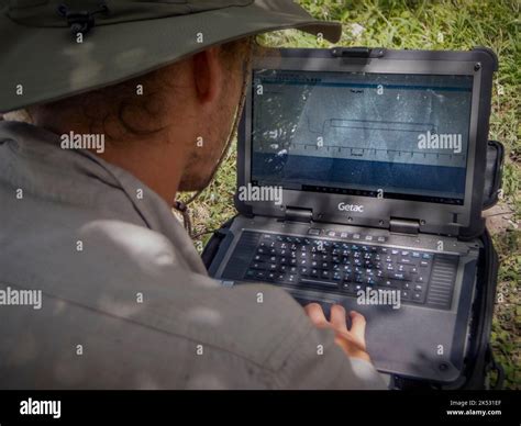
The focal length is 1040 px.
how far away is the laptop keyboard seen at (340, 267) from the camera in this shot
157.3 centimetres
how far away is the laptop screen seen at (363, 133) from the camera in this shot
164.4 centimetres
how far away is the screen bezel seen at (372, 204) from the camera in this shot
164.5 centimetres
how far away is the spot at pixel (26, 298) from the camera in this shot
114.1 centimetres
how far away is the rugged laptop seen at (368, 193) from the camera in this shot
165.1 centimetres
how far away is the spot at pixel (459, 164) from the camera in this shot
159.2 centimetres
